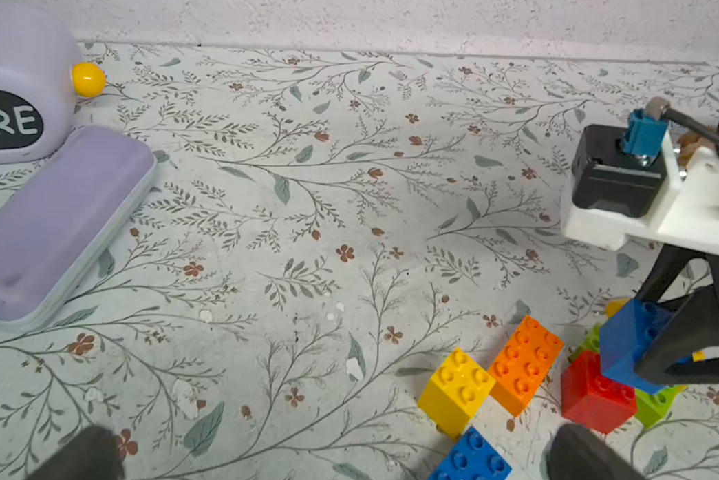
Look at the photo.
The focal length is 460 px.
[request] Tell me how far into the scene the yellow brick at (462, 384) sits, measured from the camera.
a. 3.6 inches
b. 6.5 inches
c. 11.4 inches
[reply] c
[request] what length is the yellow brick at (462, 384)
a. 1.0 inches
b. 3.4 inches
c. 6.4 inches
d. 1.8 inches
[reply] d
